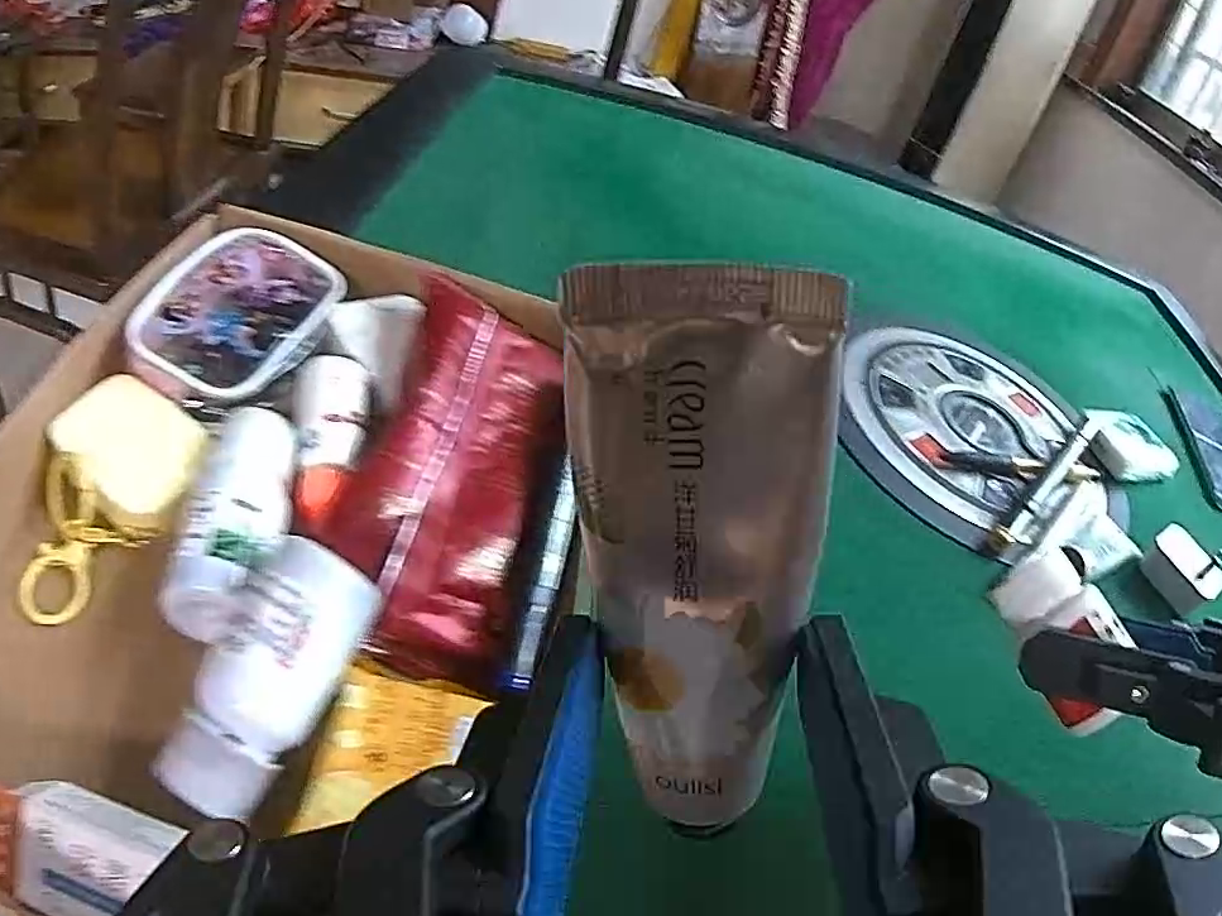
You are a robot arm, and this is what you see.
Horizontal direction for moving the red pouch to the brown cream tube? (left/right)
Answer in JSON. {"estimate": "right"}
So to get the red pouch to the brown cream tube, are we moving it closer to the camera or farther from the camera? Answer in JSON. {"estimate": "closer"}
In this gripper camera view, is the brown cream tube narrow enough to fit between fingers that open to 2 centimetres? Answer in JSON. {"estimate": false}
